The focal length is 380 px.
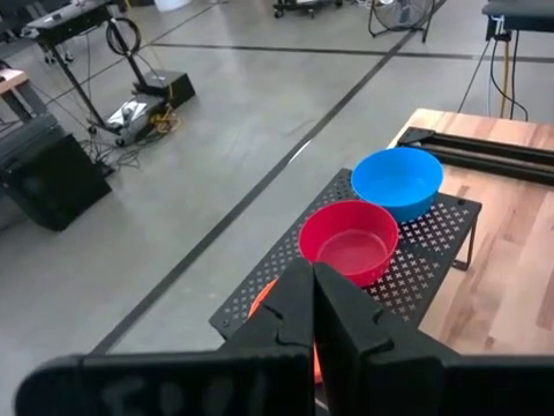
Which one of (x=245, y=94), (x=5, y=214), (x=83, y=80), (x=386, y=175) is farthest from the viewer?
(x=83, y=80)

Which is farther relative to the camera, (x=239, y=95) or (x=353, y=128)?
(x=239, y=95)

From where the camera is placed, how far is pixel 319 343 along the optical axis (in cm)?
8.9

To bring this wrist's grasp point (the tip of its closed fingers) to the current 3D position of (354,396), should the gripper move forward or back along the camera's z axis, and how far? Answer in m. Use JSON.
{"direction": "back", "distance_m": 0.043}

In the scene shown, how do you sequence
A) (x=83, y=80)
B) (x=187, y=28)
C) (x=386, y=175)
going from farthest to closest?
(x=187, y=28) → (x=83, y=80) → (x=386, y=175)

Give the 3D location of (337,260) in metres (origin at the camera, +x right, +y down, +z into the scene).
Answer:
(0.078, 0.067, 0.478)

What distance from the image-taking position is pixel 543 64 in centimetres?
247.1

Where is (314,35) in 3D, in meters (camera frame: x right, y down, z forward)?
(0.388, -1.784, 3.869)

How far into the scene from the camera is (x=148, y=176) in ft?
8.88

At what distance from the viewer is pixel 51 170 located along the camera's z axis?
7.625 ft

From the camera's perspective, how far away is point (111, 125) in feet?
10.13

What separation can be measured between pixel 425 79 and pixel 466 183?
2307 mm

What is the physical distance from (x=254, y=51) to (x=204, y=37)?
1130mm

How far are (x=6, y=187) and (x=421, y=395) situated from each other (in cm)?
273.9

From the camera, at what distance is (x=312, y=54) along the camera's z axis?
3520 millimetres

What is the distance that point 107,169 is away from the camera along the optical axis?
9.247 ft

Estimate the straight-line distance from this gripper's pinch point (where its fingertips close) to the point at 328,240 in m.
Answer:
0.40

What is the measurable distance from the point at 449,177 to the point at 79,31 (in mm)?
2887

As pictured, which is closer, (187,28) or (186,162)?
(186,162)

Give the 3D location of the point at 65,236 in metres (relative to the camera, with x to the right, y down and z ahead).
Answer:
(-1.374, 0.184, 2.428)

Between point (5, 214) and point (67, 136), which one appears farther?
point (5, 214)

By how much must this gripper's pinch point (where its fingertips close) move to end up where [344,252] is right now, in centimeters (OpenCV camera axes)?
(7.6, 3.8, 37.5)

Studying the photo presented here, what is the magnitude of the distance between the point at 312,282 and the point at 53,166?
265.7 centimetres

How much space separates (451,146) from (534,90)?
2.04 metres

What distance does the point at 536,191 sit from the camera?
64.6 cm

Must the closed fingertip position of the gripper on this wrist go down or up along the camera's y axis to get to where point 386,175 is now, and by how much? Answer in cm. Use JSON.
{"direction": "up", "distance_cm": 6.7}

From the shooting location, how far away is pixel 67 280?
211.4cm
